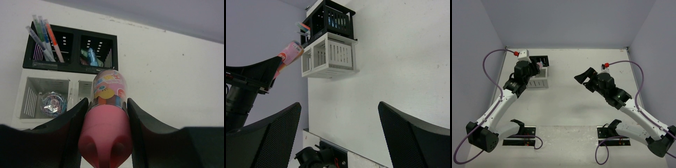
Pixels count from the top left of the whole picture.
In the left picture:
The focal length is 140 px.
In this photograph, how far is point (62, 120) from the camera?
3.47 inches

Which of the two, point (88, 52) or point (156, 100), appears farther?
point (156, 100)

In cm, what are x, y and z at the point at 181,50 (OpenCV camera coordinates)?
(28.3, -14.4, 56.6)

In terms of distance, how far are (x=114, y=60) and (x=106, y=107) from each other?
0.201 m

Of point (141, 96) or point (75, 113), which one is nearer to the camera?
point (75, 113)

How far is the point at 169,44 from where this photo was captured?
557 millimetres

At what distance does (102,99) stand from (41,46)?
0.227 metres

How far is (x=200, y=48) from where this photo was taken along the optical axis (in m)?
0.603

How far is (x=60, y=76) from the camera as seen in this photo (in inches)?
10.25

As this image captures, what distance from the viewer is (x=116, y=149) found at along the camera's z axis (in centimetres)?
10.4

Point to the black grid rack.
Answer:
(71, 47)

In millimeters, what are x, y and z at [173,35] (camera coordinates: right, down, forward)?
(256, -214, 582)

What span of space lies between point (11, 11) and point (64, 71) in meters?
0.323

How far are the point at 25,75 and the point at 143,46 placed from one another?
0.403 metres

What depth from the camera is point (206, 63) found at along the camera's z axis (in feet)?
1.913

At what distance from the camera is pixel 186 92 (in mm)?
501

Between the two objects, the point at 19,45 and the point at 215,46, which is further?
the point at 215,46

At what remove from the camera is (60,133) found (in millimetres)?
69

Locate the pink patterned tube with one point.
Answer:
(106, 115)
